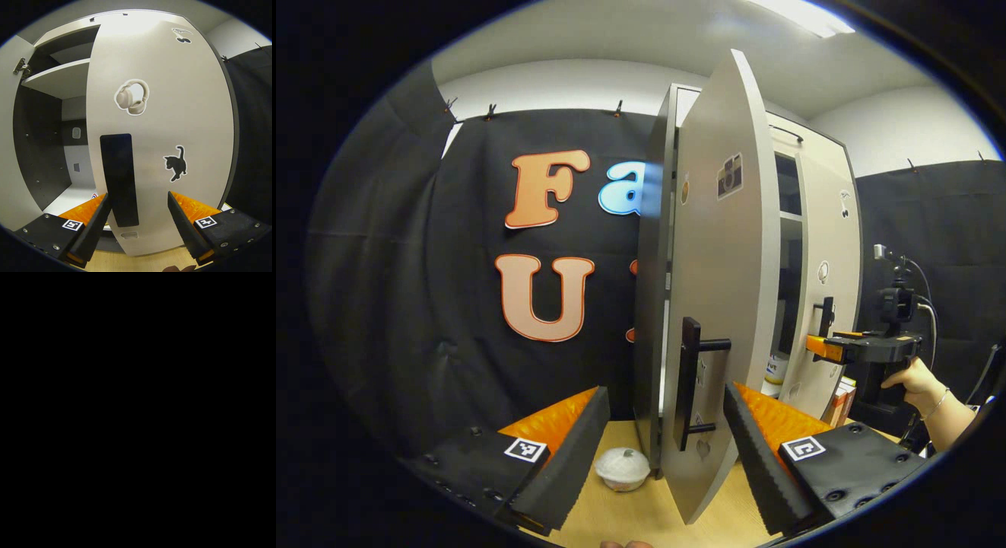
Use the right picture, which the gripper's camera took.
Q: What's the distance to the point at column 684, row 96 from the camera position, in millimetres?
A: 381mm
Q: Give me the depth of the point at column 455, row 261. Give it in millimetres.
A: 646mm
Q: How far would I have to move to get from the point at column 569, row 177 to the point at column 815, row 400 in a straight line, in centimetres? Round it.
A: 102cm
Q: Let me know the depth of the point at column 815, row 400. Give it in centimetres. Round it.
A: 41cm
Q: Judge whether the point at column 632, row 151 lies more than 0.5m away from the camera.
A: Yes
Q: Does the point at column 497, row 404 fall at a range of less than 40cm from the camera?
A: No
